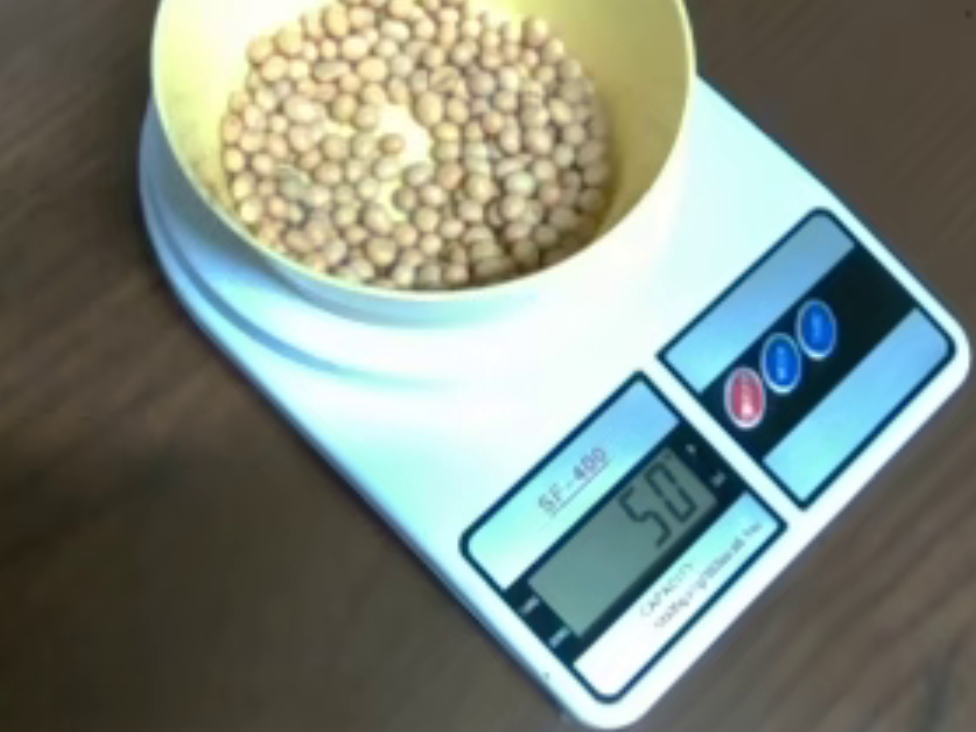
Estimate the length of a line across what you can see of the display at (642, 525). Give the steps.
Physical span: about 5.1 cm
Endpoints: (556, 612), (695, 473)
Span in the image = sqrt((695 - 556)^2 + (612 - 473)^2) = 197 px
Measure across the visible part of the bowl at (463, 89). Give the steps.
Physical span: about 12.0 cm
Endpoints: (155, 89), (690, 89)
Span in the image = 690 - 155 = 535 px
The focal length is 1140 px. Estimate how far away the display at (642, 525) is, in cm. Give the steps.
Distance = focal length * physical span / span in the image = 1140 * 5.1 / 197 = 29.5 cm
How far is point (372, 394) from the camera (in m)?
0.285
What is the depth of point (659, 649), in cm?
27.8
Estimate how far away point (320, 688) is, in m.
0.287
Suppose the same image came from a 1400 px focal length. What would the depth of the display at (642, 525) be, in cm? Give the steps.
Distance = focal length * physical span / span in the image = 1400 * 5.1 / 197 = 36.2 cm
